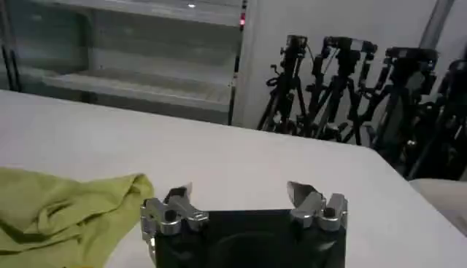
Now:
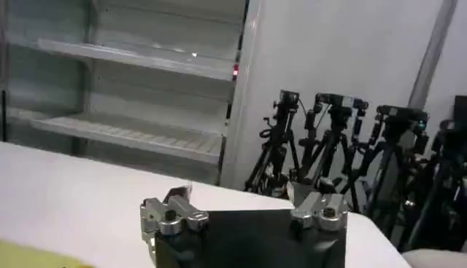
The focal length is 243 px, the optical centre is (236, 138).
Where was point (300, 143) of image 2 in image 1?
[307, 89]
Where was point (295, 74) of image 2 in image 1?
[302, 18]
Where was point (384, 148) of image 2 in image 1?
[390, 91]
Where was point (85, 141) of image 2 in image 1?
[95, 96]
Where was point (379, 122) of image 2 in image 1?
[387, 66]
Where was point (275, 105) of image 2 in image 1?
[282, 52]
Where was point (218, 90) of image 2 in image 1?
[224, 39]
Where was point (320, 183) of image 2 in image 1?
[326, 128]
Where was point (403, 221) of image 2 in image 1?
[404, 160]
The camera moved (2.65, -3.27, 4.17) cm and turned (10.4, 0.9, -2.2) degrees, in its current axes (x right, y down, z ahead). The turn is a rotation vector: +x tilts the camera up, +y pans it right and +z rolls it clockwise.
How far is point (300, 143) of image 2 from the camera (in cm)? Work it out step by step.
Same point in image 1: (307, 89)
Lens distortion: small
With the camera's turn undone = (307, 89) rotated by (-10.4, -0.9, 2.2) degrees = (303, 136)
Disparity in y = 136 − 143 = -7 px, too small to triangulate
Depth ≈ 110.5 cm
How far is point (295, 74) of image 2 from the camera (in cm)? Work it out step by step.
Same point in image 1: (302, 18)
Lens distortion: small
With the camera's turn undone = (302, 18) rotated by (-10.4, -0.9, 2.2) degrees = (297, 72)
Disparity in x = 297 − 295 = 2 px, too small to triangulate
Depth ≈ 147.2 cm
